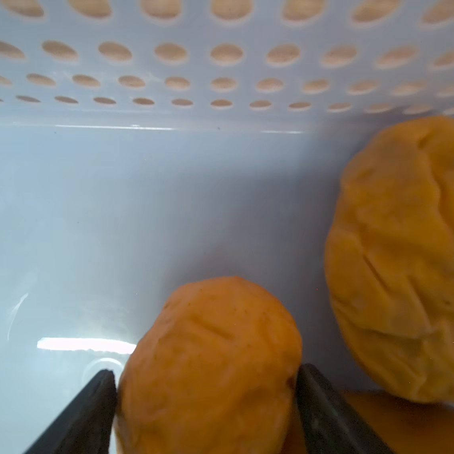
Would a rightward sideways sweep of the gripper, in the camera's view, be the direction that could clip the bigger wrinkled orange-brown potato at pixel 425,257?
yes
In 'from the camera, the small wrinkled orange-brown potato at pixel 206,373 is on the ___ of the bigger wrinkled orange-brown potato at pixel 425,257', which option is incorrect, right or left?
right
